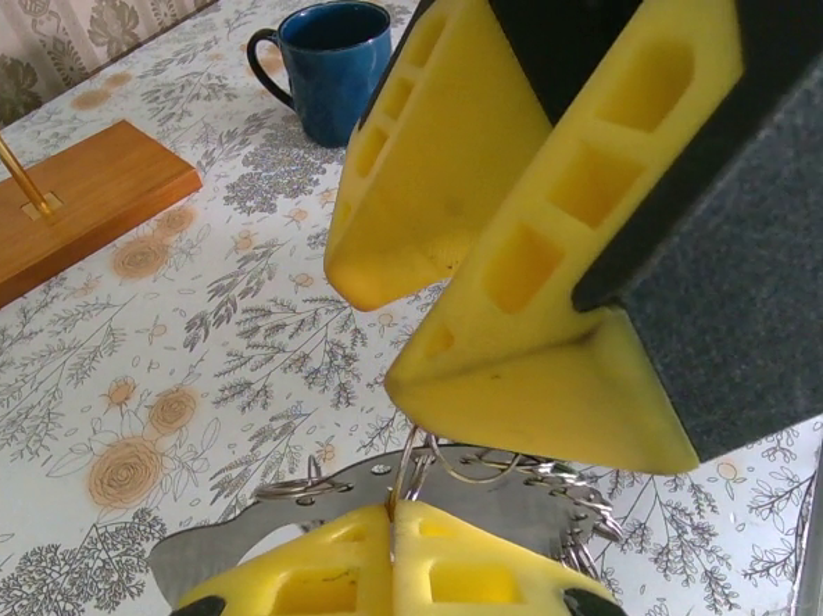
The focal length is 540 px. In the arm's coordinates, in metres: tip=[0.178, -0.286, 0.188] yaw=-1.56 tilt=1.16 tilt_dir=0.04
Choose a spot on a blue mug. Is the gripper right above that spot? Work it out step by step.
Blue mug: pixel (337, 90)
Going straight down, the gripper lands: below the picture
Offset right in the picture ~ -0.045 m
Offset up in the picture ~ 0.379 m
Picture right, in the arm's axes = (cos(yaw), sin(yaw)) = (cos(-1.56), sin(-1.56)) = (0.011, -1.000)
Picture up, in the arm's axes = (-sin(yaw), cos(yaw)) = (1.000, 0.011)
Move = offset right * picture right + offset up * picture up = -0.045 * (0.011, -1.000) + 0.379 * (1.000, 0.011) = (0.379, 0.049) m
Goal = tip + move = (0.178, -0.286) + (0.379, 0.049) = (0.557, -0.237) m
Length of the move = sqrt(0.379**2 + 0.049**2) = 0.382 m
Lined up (within 0.02 m)? 0.382 >= 0.02, so no
